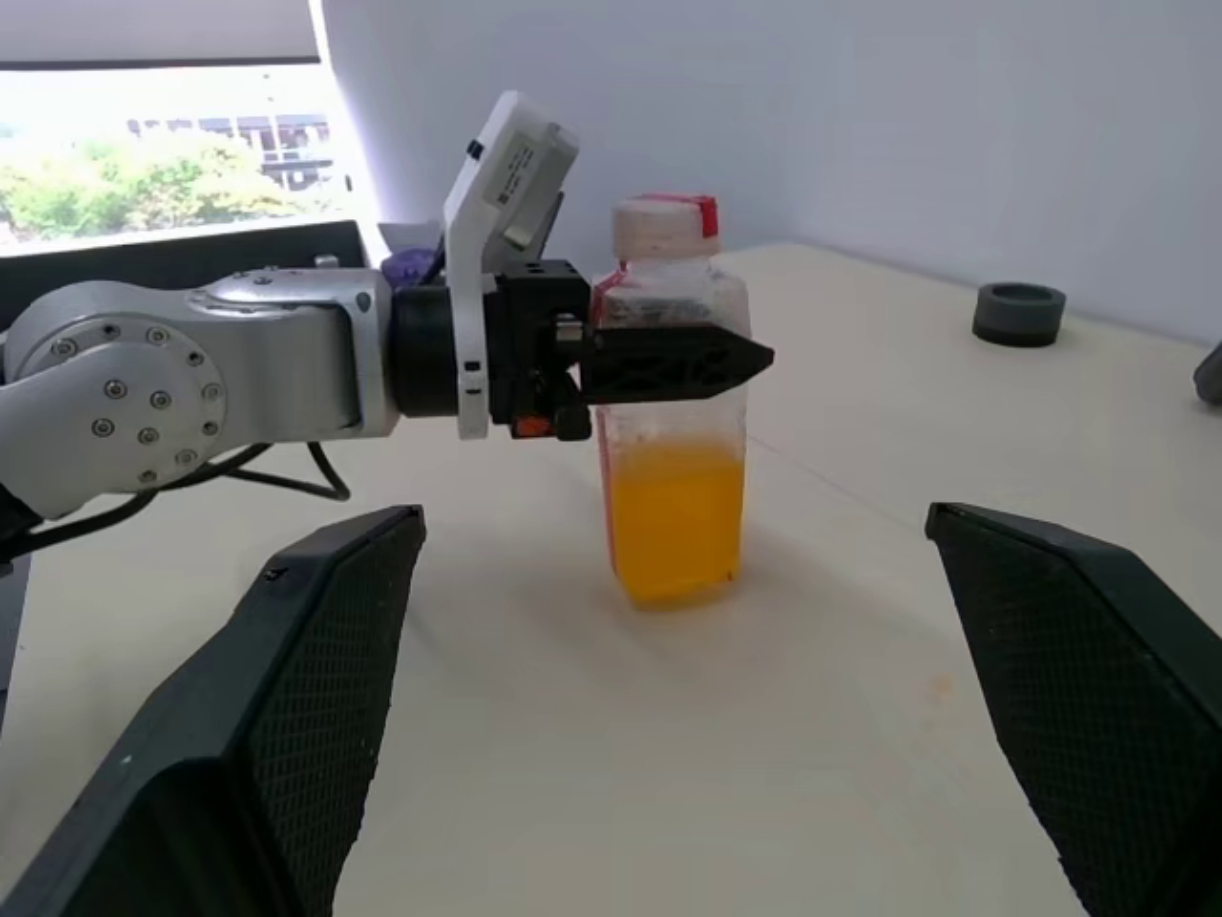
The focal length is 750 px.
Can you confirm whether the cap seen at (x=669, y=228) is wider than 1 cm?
Yep
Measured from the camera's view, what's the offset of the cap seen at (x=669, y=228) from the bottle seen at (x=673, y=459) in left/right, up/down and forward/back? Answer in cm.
0 cm to the left, 8 cm up, 4 cm back
